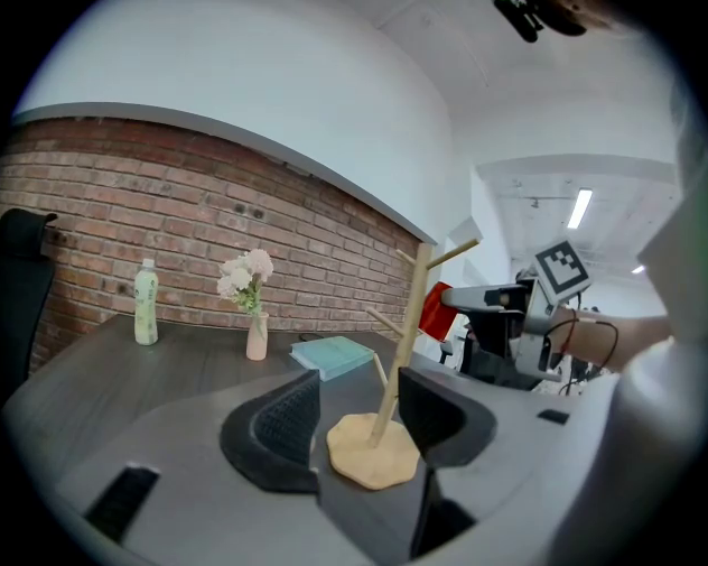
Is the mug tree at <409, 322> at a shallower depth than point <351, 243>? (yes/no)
yes
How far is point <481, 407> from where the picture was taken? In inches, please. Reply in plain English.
Point <481, 407> sits 1.9 inches from the camera.
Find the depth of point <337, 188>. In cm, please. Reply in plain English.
The camera is separated from point <337, 188> by 75.0 centimetres.
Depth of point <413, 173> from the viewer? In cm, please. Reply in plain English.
Along the camera's viewing axis, point <413, 173> is 86.1 centimetres out.
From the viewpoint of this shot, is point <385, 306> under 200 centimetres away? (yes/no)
yes
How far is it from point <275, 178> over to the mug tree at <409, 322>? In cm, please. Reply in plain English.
Measured point to point, point <275, 178> and the mug tree at <409, 322> are 71.2 centimetres apart.
